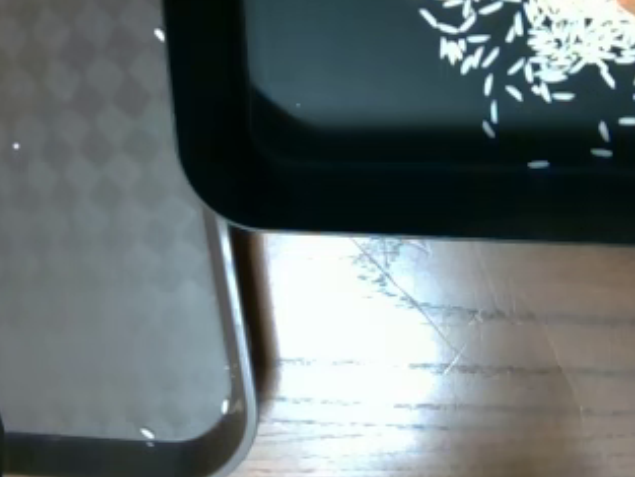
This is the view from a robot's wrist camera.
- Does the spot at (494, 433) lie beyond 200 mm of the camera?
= yes
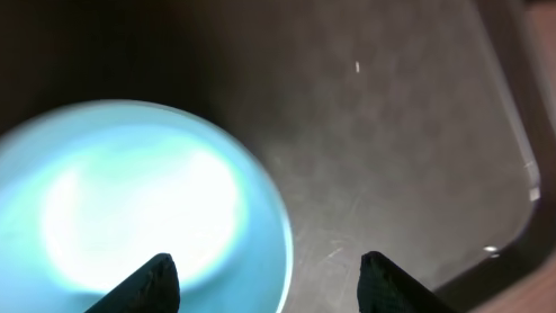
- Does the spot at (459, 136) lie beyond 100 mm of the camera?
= yes
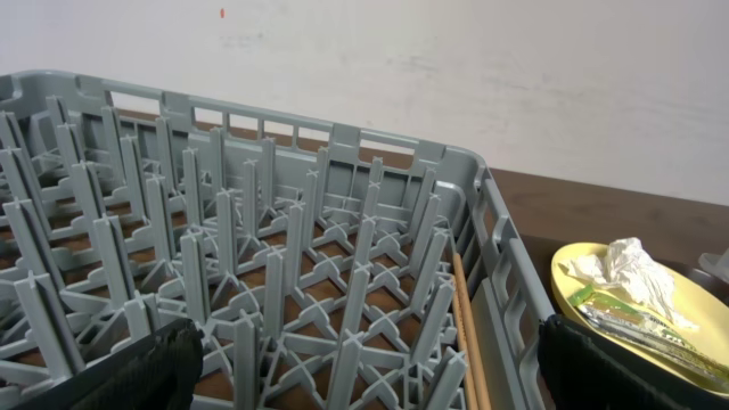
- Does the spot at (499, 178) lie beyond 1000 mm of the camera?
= no
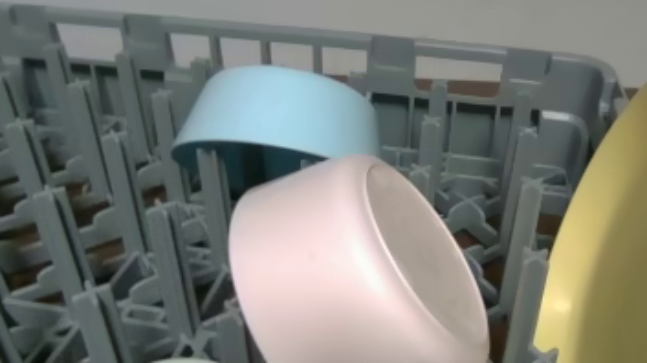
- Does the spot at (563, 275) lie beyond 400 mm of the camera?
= no
